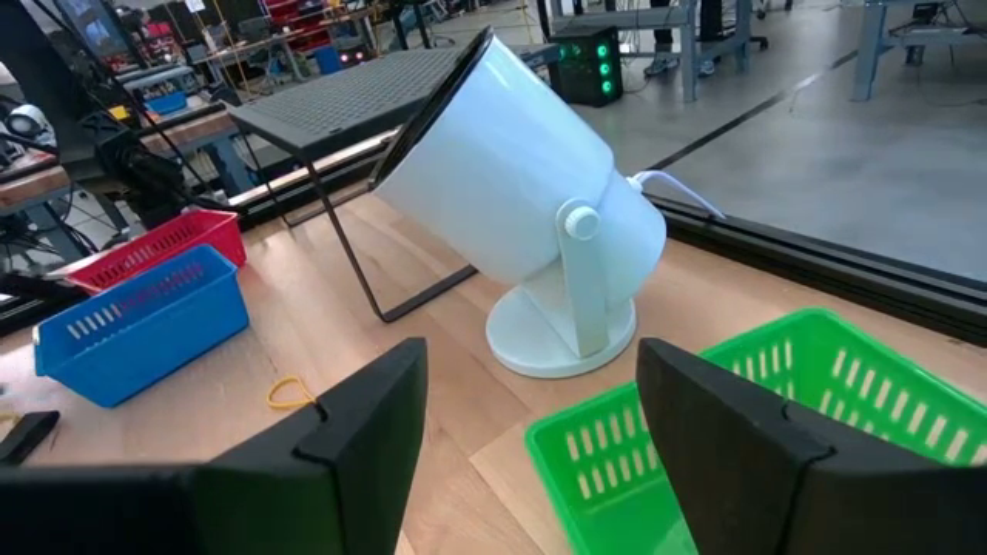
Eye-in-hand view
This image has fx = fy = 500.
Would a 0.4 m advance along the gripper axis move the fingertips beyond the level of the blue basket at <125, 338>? Yep.
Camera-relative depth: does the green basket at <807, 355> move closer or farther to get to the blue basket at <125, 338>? farther
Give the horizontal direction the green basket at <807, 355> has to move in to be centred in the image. left
